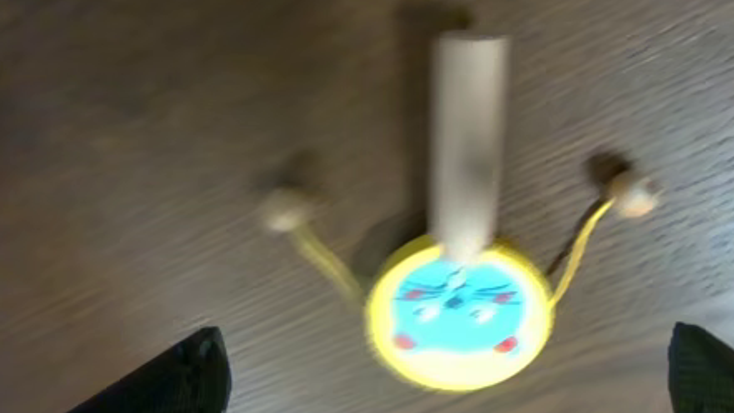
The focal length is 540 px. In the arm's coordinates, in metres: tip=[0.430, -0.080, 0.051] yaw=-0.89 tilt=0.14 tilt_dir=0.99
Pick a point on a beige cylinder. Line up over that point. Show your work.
Beige cylinder: at (470, 54)
Spot straight below the gripper: (442, 244)
Gap right in the image ≈ 0.006 m
Gap up in the image ≈ 0.048 m
Image right, in the arm's axes = (cos(yaw), sin(yaw)) = (cos(-0.89), sin(-0.89)) = (0.629, -0.777)
Image up, in the arm's axes = (-sin(yaw), cos(yaw)) = (0.777, 0.629)
Move = gap right · image right + gap up · image up = 0.006 · (0.629, -0.777) + 0.048 · (0.777, 0.629) = (0.041, 0.026) m
New position = tip + move = (0.430, -0.080) + (0.041, 0.026) = (0.471, -0.054) m
Length of the move = √(0.041² + 0.026²) = 0.049 m
Lined up before the move (within 0.02 m)? 0.049 ≥ 0.02, so no
